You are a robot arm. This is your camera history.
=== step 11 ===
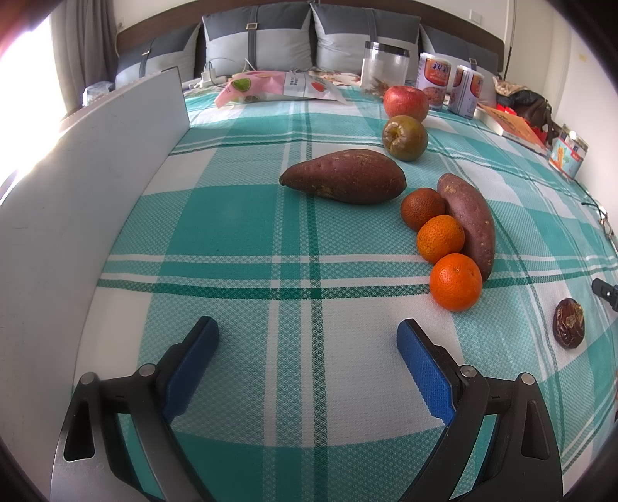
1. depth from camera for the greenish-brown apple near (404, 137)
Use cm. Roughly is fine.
19 centimetres
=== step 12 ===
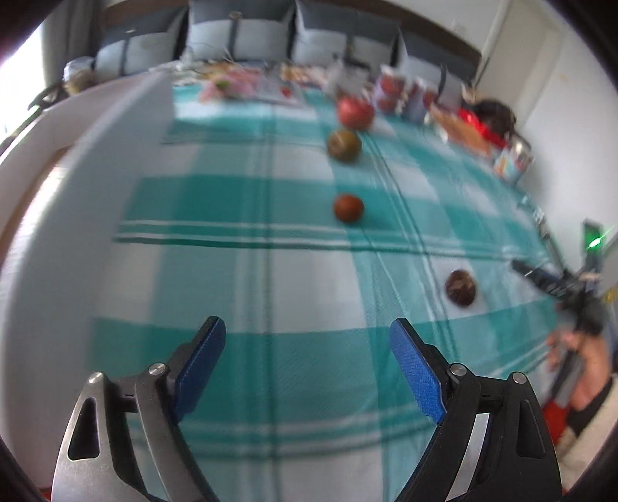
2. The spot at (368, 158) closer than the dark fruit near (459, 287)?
no
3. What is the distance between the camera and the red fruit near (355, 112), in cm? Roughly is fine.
34 centimetres
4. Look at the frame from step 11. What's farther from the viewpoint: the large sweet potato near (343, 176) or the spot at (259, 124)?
the spot at (259, 124)
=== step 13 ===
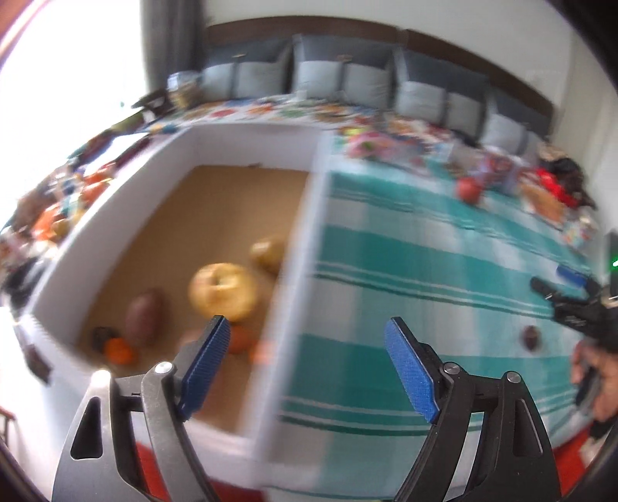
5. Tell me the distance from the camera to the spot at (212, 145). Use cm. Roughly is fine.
42 centimetres
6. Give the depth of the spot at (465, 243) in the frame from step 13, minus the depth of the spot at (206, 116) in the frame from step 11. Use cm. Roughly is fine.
5 centimetres
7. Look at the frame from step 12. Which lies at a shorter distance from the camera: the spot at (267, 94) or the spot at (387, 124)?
the spot at (267, 94)
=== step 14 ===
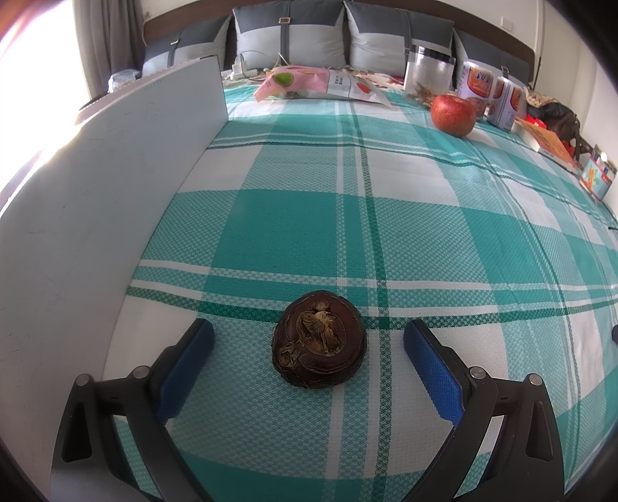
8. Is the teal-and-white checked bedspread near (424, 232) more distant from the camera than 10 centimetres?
yes
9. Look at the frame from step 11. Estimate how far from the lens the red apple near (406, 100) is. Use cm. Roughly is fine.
25 centimetres
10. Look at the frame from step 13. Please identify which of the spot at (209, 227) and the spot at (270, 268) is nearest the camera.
the spot at (270, 268)
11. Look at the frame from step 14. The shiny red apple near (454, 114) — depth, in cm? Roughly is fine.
22 centimetres
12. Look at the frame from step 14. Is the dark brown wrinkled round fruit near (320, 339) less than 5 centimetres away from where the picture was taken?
no
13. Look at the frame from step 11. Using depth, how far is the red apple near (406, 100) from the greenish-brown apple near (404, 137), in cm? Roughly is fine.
12 centimetres
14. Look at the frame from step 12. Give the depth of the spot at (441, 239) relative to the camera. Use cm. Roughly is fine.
26 centimetres
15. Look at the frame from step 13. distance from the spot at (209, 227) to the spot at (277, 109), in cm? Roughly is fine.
89 centimetres
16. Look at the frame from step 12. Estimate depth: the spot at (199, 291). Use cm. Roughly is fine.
17 centimetres
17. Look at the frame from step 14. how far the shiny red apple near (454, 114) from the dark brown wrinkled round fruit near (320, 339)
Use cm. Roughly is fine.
31 centimetres
